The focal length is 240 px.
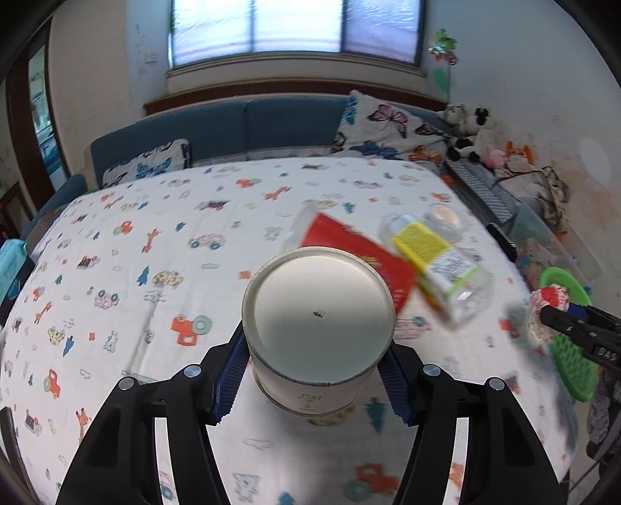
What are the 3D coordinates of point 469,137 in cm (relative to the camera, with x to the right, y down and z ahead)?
(86.4, -68.8, 94.9)

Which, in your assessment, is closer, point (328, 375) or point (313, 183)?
point (328, 375)

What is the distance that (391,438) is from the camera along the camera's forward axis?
14.7cm

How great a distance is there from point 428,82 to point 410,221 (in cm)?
194.1

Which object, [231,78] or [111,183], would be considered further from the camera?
[231,78]

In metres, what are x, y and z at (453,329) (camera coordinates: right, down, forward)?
(0.154, 0.070, 0.217)

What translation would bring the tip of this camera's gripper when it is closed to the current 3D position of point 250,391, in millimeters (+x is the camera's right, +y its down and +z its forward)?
(-49, 71, 44)

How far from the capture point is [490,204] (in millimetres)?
821

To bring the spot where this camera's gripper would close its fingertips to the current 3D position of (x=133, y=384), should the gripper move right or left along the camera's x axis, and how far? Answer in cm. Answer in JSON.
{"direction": "left", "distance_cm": 5.9}

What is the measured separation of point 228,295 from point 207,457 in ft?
0.695

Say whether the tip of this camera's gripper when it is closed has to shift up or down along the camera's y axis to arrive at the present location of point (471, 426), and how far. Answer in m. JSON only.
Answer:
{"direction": "down", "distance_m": 0.019}

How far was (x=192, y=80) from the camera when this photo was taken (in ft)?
4.084

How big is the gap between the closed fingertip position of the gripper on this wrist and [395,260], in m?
0.109

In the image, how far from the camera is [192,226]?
31.8cm

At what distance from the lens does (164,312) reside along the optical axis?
8.68 inches

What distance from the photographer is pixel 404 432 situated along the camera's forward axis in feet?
0.494

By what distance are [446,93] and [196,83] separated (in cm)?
179.1

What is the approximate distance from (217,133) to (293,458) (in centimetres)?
126.8

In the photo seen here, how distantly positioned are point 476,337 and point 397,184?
1.056 ft

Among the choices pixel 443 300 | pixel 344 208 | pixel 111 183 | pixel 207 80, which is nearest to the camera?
pixel 443 300

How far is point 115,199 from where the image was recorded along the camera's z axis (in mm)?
386

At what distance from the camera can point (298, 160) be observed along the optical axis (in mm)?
476

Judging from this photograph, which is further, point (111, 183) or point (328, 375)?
point (111, 183)

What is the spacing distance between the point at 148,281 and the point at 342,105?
1.140m

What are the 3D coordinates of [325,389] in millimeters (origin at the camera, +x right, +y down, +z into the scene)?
(5, 39, 68)

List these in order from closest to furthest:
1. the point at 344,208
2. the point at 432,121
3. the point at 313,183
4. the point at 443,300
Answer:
the point at 443,300 < the point at 344,208 < the point at 313,183 < the point at 432,121

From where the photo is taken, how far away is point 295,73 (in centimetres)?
133.5
